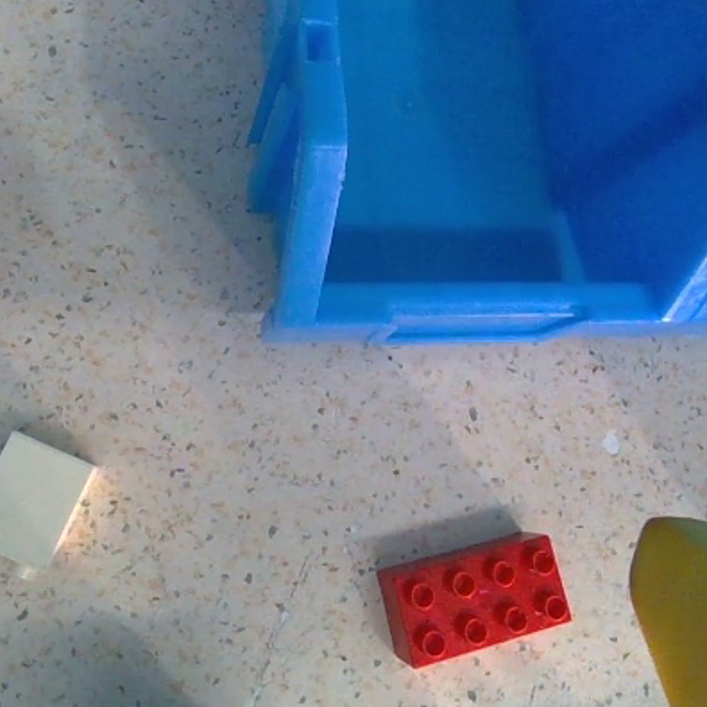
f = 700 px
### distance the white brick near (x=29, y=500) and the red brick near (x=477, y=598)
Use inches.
6.4

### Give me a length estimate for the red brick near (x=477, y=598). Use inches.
2.6

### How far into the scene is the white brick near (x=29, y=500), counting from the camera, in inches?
9.3

